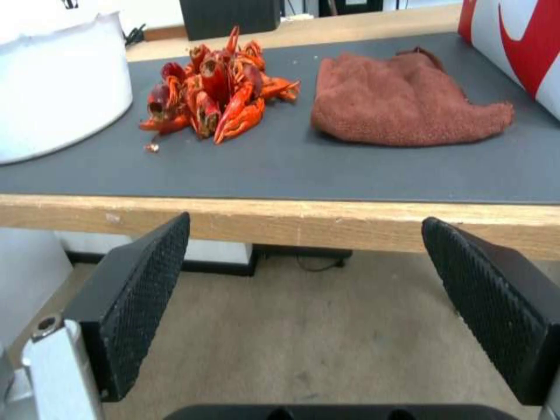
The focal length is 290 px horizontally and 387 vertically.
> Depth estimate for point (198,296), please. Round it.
47 inches
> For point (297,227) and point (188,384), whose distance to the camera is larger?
Point (188,384)
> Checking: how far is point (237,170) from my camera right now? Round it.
10 inches
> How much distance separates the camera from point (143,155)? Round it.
11 inches
